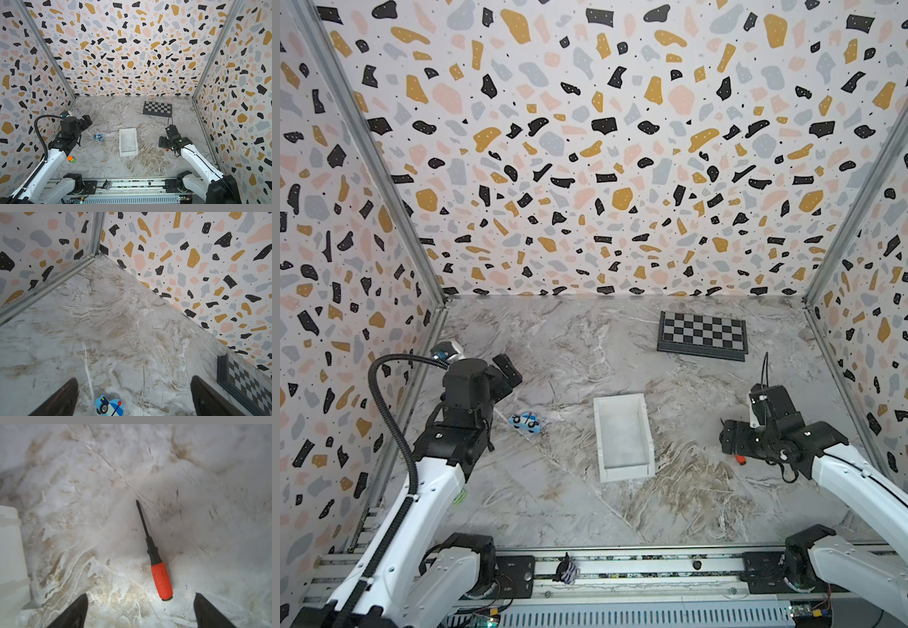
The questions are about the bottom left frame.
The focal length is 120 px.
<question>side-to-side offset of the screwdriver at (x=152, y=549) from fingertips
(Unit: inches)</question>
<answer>Best guess: 0.6 in to the right.</answer>
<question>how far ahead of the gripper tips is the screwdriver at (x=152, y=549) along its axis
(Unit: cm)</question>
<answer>About 6.6 cm along the axis.</answer>
